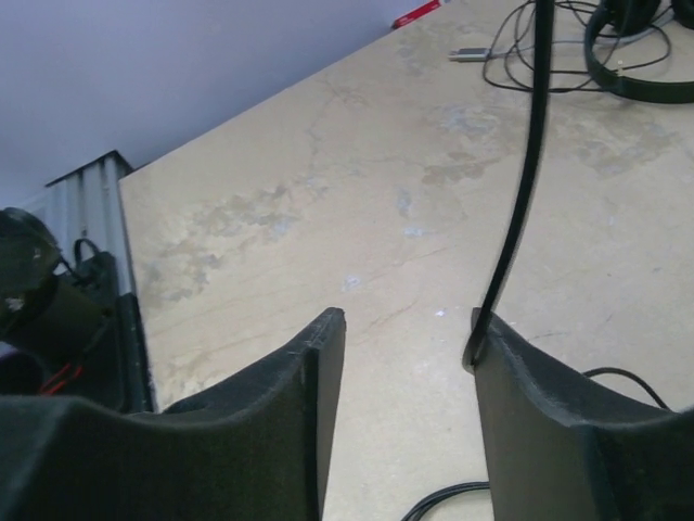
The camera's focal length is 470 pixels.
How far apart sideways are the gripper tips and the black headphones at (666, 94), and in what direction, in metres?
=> It comes to 0.23 m right.
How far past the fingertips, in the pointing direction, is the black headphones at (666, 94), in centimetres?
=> Roughly 30 cm ahead of the tips.
